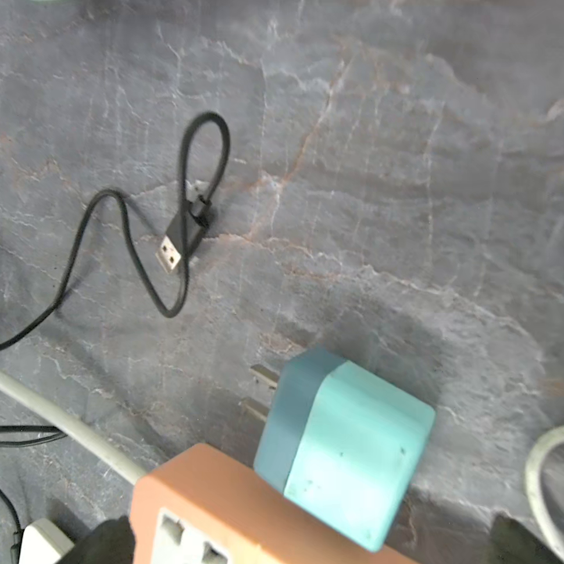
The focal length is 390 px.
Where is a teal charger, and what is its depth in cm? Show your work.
Pixel: (343, 439)
Opposite edges: (271, 406), (409, 483)
Span in pixels = sqrt((409 - 271)^2 + (483 - 406)^2) = 158 px
True span: about 4.5 cm
Distance = focal length * true span / span in pixels = 390 * 4.5 / 158 = 11.1 cm
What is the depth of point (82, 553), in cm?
7.9
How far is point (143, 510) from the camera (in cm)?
14.3
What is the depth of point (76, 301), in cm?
20.1
